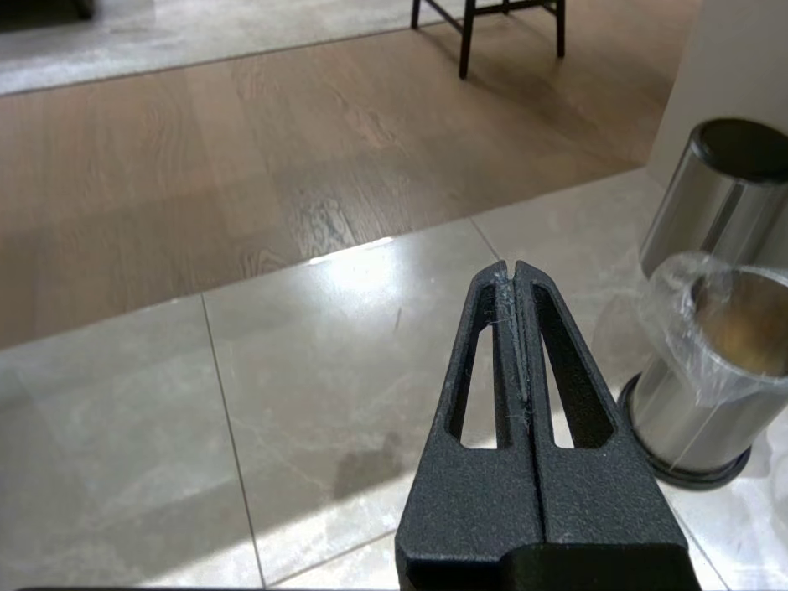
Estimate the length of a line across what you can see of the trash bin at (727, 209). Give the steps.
Actual size: about 19.2 cm
Edge pixels: (670, 185), (770, 227)
Apparent size = sqrt((770 - 670)^2 + (227 - 185)^2) = 108 px
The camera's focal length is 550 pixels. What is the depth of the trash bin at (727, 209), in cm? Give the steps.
Depth = focal length * actual size / apparent size = 550 * 19.2 / 108 = 97.8 cm
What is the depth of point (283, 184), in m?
1.374
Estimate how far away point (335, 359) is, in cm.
102.5
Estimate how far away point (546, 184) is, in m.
1.416
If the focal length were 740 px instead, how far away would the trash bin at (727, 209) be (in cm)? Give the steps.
Depth = focal length * actual size / apparent size = 740 * 19.2 / 108 = 131.6 cm
